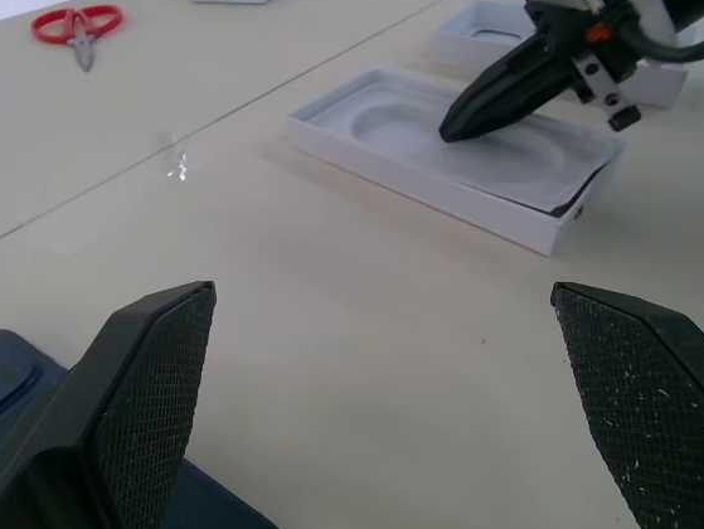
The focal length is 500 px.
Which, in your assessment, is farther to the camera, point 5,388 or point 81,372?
point 5,388

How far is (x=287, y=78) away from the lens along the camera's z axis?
387 mm

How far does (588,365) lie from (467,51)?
34.5 centimetres

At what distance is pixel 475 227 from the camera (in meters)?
0.249

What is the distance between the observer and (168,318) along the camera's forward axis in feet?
0.251

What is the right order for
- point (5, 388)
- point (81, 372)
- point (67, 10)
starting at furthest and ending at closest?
point (67, 10) > point (5, 388) > point (81, 372)

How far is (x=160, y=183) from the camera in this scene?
29.0cm

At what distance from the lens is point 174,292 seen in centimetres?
8.9

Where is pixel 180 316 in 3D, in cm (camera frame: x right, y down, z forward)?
(-2.9, 0.9, 8.2)

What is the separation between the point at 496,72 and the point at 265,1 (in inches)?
14.21

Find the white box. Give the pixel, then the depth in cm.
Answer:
(438,160), 28.4 cm

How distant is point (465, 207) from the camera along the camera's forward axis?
0.808 ft

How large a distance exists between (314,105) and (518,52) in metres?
0.126

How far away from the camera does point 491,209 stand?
9.29 inches

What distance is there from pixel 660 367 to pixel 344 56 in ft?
1.302

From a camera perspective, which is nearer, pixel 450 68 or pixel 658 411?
pixel 658 411

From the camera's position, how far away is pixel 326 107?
12.95 inches

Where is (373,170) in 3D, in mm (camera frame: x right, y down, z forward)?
(12, -52, 276)
